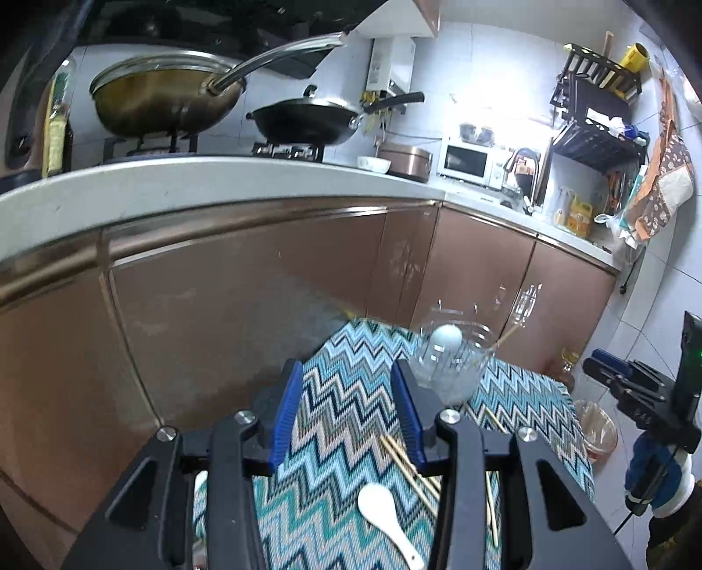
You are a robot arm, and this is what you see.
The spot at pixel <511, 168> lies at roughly 106.0 cm from the camera.
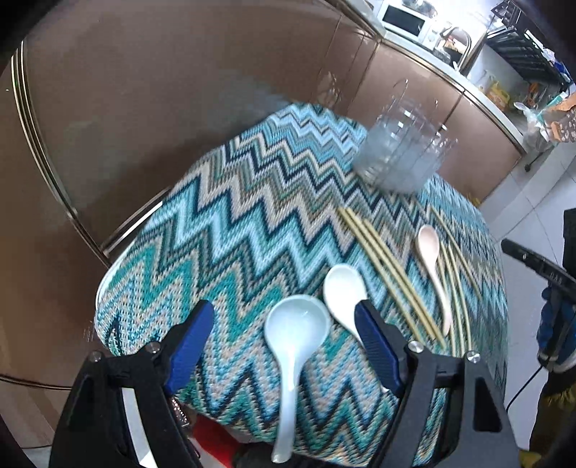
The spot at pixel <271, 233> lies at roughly 22.2 cm from the camera.
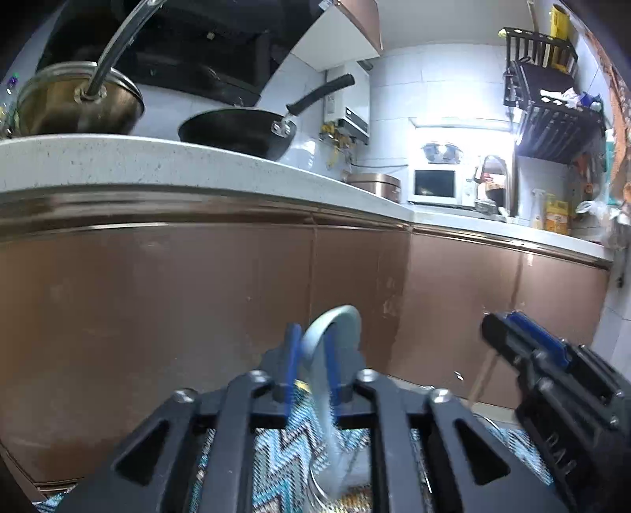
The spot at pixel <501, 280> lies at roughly 66.3 cm from the camera.
